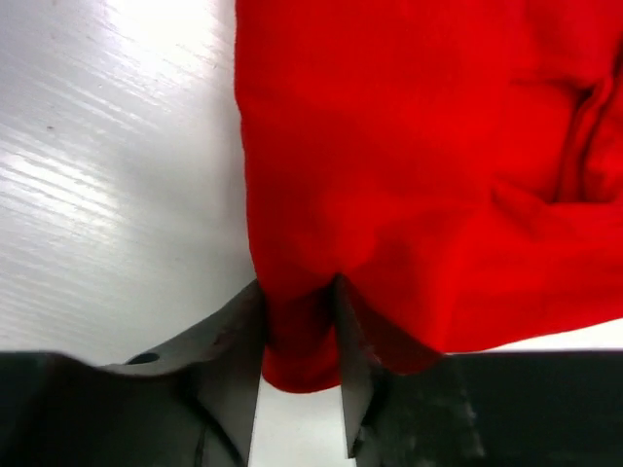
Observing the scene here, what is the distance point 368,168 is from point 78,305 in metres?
0.114

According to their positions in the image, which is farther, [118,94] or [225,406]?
[118,94]

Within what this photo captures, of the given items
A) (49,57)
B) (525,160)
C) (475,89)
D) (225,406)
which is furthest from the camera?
(525,160)

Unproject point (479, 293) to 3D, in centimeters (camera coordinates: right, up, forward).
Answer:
(7.1, -2.4, 16.3)

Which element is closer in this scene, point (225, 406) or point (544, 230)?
point (225, 406)

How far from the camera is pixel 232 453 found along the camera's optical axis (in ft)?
0.267

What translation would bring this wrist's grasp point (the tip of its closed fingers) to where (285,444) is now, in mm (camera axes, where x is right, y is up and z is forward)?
(-8, -79, 32)

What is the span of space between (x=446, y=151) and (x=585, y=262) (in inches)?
3.57

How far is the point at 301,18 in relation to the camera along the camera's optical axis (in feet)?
0.381

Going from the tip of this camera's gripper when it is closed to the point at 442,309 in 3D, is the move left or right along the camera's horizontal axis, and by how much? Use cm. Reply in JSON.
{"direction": "right", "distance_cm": 5.7}

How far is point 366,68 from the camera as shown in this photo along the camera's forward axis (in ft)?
0.407

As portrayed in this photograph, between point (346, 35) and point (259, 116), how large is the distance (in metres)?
0.037

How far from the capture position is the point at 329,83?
0.123 metres

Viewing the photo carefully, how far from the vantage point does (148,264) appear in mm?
139

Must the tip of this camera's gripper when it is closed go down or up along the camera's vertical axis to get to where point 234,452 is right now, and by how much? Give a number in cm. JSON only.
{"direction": "down", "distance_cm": 2.8}

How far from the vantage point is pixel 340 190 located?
0.433 feet

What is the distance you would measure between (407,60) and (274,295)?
3.58 inches

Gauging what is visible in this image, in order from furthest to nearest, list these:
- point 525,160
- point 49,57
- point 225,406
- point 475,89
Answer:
1. point 525,160
2. point 475,89
3. point 49,57
4. point 225,406

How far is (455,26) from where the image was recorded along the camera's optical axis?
12.4 centimetres

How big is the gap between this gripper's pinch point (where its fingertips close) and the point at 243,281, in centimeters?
2.2

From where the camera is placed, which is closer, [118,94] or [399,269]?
[118,94]

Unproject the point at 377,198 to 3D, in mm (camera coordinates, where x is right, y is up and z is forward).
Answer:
(23, 13, 137)

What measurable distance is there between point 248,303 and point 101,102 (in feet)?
0.255

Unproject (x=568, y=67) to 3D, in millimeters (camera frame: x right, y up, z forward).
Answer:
(94, 62, 140)

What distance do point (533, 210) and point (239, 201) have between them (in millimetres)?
116

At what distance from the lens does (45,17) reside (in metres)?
0.109

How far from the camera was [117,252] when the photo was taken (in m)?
0.134
